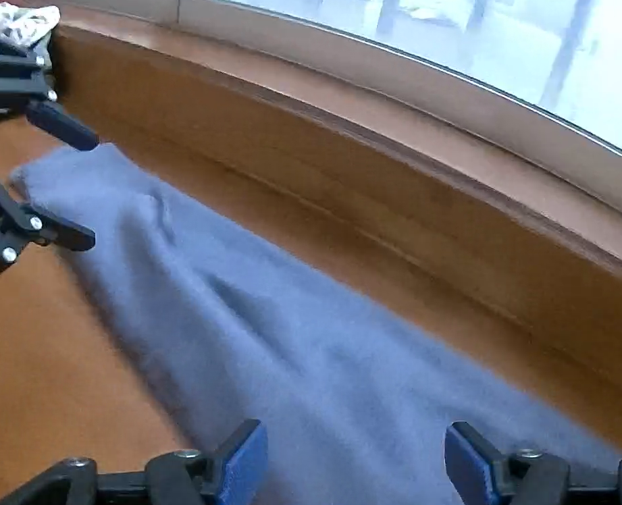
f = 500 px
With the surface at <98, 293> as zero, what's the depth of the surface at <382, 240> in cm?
9.7 cm
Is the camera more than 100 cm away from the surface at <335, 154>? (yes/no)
no
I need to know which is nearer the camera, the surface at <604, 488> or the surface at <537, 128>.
the surface at <604, 488>
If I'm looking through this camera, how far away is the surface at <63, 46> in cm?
64.4 cm
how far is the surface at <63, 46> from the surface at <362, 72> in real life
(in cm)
46.0 cm
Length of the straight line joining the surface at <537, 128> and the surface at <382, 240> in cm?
18.5 cm
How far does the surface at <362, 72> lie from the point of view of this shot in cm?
51.4 cm
